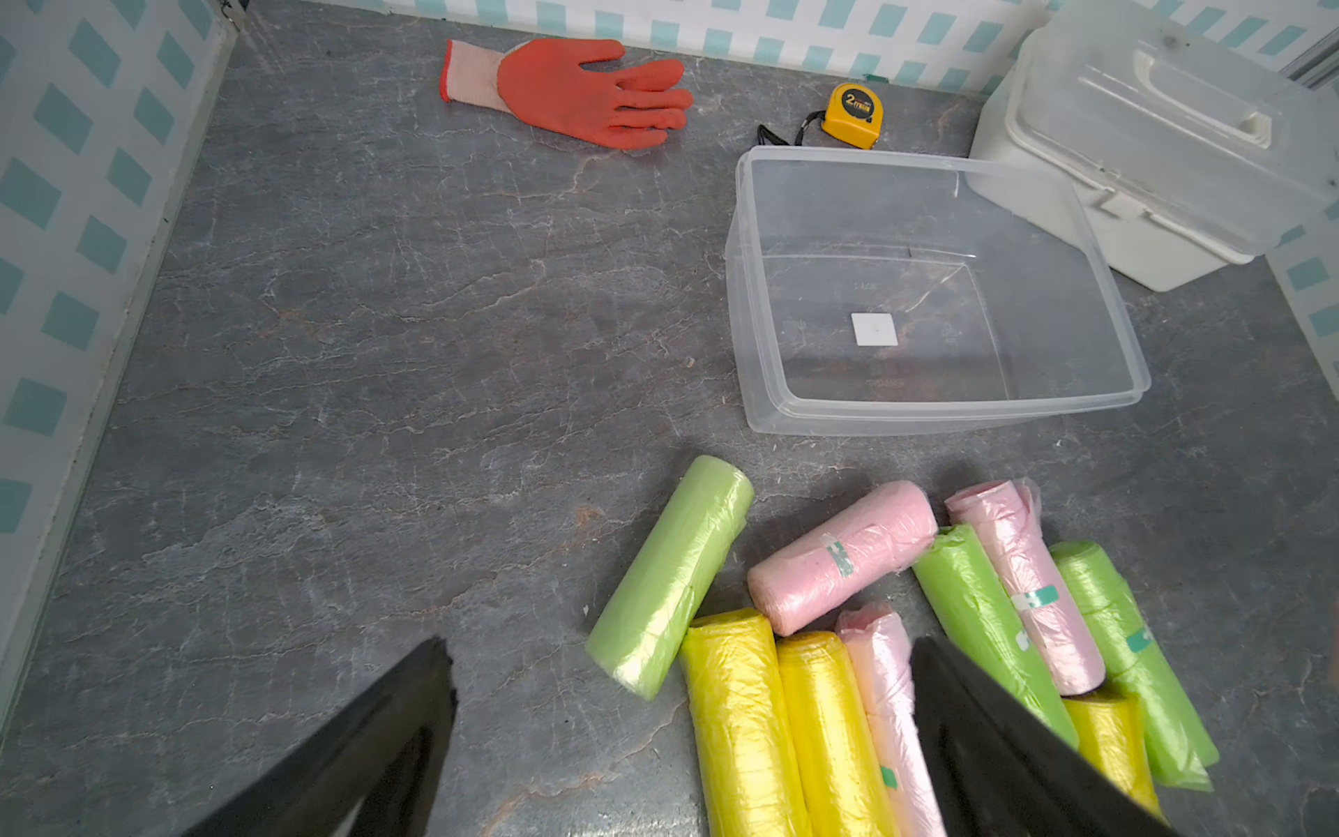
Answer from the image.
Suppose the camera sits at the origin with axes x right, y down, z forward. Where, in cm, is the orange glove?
-5.6, -26.2, 44.1
